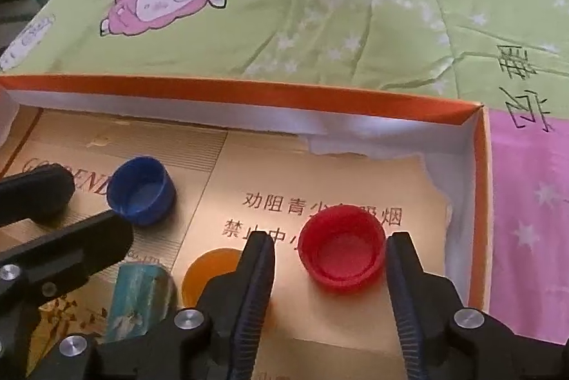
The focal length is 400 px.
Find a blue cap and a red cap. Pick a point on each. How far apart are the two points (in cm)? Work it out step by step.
Blue cap: at (142, 192), depth ≈ 16.3 cm
Red cap: at (342, 246), depth ≈ 14.1 cm
Difference in the image plane ≈ 9.0 cm
Depth difference = 16.3 - 14.1 = 2.2 cm
Total distance = √(difference in the image plane² + depth difference²) = √(9.0² + 2.2²) = 9.3 cm
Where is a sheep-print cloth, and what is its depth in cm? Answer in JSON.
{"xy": [373, 8], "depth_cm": 23.3}
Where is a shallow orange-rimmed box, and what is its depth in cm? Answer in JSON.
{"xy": [238, 90], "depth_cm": 16.2}
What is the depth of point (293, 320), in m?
0.129
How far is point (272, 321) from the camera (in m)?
0.130
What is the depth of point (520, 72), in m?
0.195
